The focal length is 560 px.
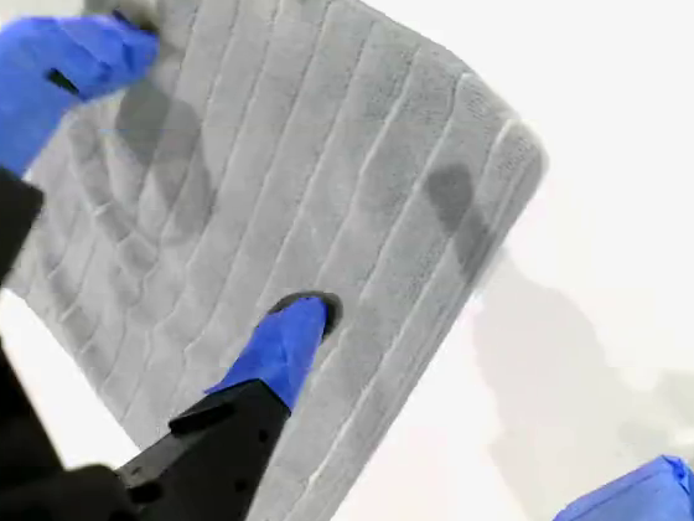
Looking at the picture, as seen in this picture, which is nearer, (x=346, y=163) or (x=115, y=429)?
(x=346, y=163)

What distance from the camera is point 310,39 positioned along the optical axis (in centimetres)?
24.9

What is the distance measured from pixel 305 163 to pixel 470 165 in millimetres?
82

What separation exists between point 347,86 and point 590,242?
0.120 metres

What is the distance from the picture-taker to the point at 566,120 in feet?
0.631

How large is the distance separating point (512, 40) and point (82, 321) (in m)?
0.325

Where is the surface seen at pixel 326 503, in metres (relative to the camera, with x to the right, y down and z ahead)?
(-0.010, 0.120, 0.282)

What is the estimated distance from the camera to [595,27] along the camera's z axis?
17.9 cm

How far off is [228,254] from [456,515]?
16.8 cm

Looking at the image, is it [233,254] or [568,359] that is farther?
[233,254]

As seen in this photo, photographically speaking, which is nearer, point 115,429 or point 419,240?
point 419,240

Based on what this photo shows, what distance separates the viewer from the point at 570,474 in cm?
21.0

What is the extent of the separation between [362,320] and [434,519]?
0.300 feet

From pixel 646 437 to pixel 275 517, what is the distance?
0.617 ft

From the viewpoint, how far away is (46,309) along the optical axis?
16.13 inches

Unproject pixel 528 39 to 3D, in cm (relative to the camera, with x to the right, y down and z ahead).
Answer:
(6.4, -7.8, 19.4)

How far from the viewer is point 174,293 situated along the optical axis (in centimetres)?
33.1

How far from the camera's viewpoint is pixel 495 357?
224mm

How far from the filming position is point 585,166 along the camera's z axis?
19.1 cm

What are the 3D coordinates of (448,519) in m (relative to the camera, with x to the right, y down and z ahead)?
(0.044, 0.111, 0.244)

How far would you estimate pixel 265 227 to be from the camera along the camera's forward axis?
0.930 ft
